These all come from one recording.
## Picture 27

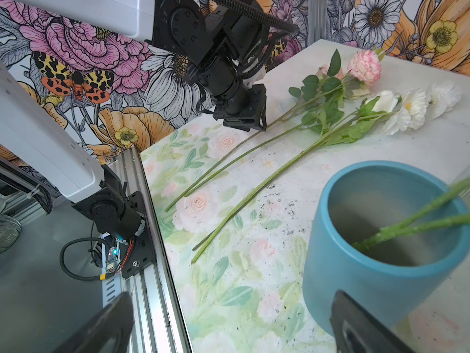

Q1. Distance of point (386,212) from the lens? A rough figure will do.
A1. Around 15 centimeters

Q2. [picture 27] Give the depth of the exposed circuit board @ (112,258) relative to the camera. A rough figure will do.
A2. Around 41 centimeters

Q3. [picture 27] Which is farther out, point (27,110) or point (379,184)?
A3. Point (27,110)

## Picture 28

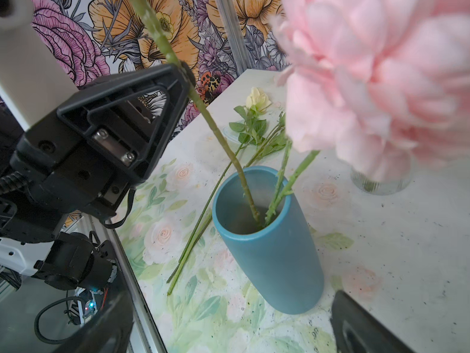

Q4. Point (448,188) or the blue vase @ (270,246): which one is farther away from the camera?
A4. Point (448,188)

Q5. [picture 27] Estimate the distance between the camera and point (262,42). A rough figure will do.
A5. Around 32 centimeters

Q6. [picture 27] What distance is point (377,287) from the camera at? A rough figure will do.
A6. Around 11 centimeters

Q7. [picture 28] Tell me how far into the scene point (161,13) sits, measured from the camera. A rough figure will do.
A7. Around 62 centimeters

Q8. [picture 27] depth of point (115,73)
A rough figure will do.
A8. Around 54 centimeters

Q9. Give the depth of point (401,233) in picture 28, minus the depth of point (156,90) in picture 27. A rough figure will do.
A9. -31 centimeters

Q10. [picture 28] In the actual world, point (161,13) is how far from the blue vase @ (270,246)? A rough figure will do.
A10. Around 73 centimeters

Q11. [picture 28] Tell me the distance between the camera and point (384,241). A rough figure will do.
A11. Around 30 centimeters

